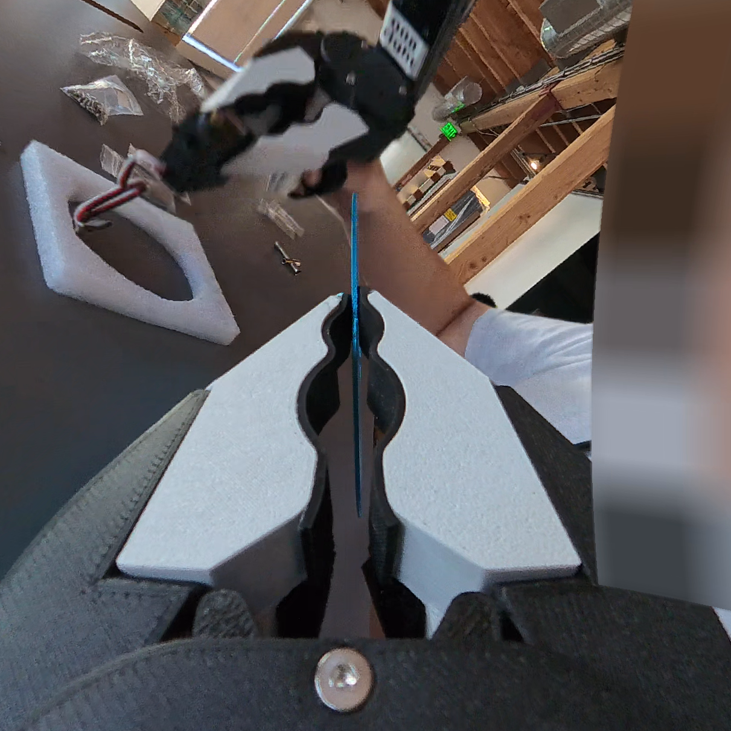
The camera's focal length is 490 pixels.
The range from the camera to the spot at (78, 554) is 2.7 inches.
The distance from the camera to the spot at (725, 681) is 2.2 inches.
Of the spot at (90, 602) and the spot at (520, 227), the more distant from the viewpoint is the spot at (520, 227).
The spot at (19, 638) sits 2.3 inches from the camera.
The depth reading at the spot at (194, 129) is 8.9 inches.
